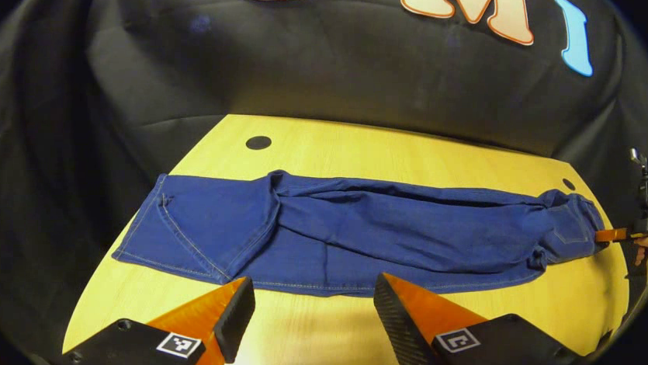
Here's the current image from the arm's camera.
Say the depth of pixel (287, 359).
19.1 cm.
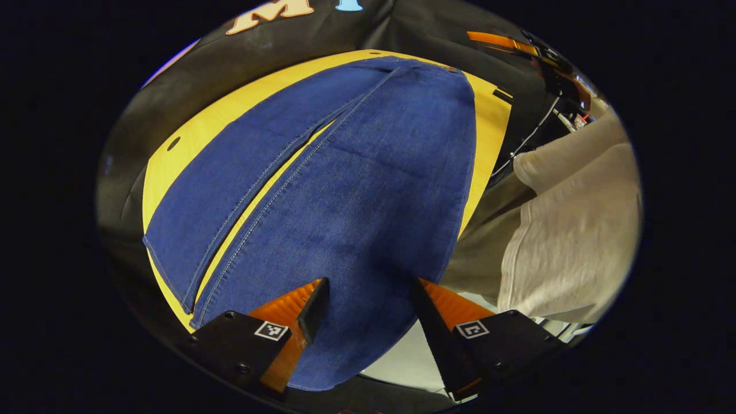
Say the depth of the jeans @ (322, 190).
17.0 cm.
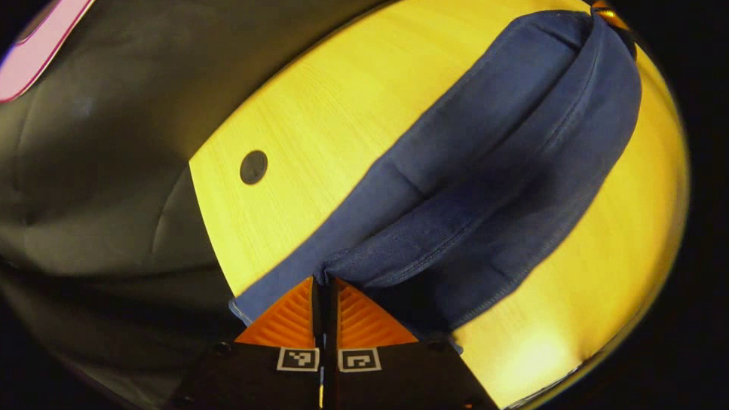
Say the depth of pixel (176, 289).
43.3 cm.
